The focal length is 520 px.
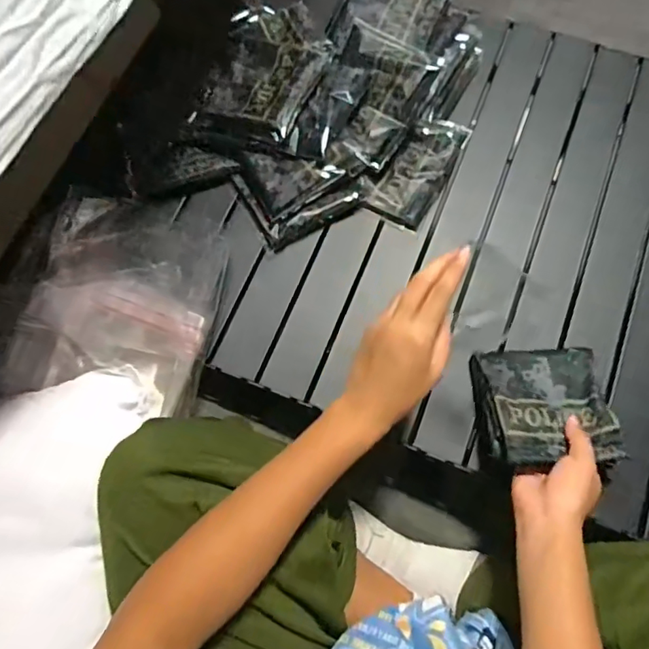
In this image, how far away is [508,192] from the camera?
25.01 inches

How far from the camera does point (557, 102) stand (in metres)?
0.672

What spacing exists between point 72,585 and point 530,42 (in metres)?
0.827

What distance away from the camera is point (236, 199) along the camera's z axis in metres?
0.638

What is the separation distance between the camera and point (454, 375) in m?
0.556

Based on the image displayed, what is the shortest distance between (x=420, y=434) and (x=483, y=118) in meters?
0.411

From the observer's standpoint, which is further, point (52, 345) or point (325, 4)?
point (325, 4)

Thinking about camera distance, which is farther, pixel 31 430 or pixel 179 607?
pixel 31 430

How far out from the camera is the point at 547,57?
0.694 metres

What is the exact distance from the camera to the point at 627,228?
608 mm

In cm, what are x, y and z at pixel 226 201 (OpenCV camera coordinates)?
(-12.0, -14.9, 63.4)

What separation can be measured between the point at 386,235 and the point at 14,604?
508mm

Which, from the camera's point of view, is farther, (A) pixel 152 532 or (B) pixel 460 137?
(B) pixel 460 137

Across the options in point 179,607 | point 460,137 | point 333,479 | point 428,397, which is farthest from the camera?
point 460,137

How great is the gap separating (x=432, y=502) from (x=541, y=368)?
20.3 cm

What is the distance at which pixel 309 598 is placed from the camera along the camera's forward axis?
43.5 cm

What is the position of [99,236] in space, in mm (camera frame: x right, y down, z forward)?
(-243, -95, 562)

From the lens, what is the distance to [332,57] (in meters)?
0.623

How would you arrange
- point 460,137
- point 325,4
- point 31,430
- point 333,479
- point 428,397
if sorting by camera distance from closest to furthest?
point 333,479 → point 31,430 → point 428,397 → point 460,137 → point 325,4

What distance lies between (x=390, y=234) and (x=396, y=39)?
9.14 inches

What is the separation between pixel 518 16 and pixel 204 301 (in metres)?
1.101

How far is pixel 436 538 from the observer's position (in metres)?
0.578

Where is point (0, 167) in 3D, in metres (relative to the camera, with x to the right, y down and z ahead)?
(-0.217, -0.106, 0.350)
